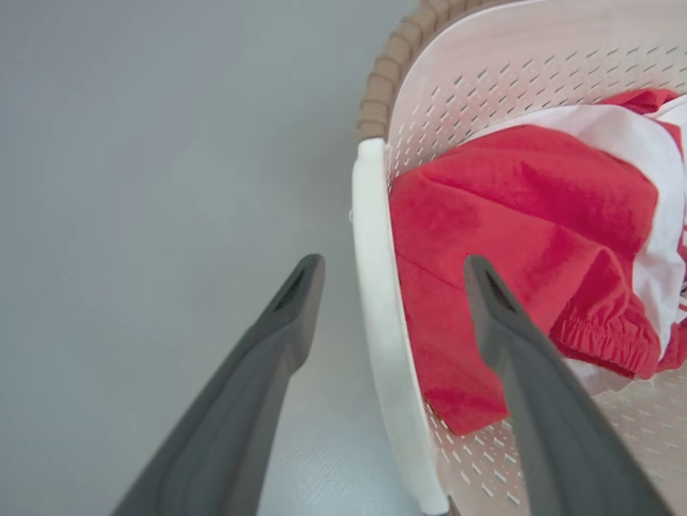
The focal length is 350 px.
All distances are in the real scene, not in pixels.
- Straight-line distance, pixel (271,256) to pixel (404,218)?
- 12.5 cm
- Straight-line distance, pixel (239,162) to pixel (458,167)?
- 16.7 cm
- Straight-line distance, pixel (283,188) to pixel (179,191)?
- 7.4 cm
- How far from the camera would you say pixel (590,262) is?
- 14.6 cm
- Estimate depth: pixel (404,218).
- 17.0 cm
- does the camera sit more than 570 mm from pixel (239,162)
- No
